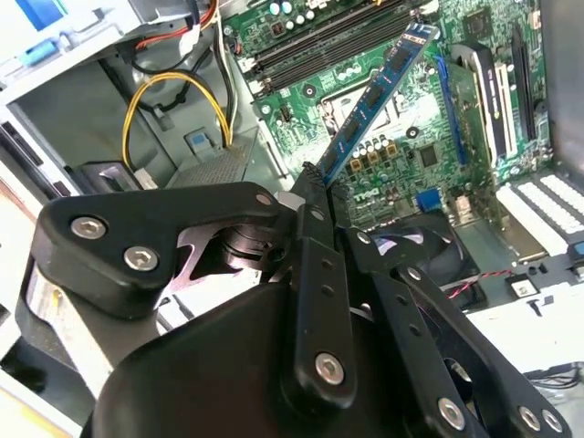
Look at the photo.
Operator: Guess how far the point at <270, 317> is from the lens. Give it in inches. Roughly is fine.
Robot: Approximately 3 inches.
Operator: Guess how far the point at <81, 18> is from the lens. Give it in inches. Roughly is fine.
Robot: Approximately 6 inches.
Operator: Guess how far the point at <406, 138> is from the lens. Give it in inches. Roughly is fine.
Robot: Approximately 14 inches.
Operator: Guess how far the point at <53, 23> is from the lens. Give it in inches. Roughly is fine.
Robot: Approximately 6 inches.
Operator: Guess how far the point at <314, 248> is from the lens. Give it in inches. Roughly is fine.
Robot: Approximately 4 inches.
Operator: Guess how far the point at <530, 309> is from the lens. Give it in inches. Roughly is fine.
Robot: Approximately 10 inches.
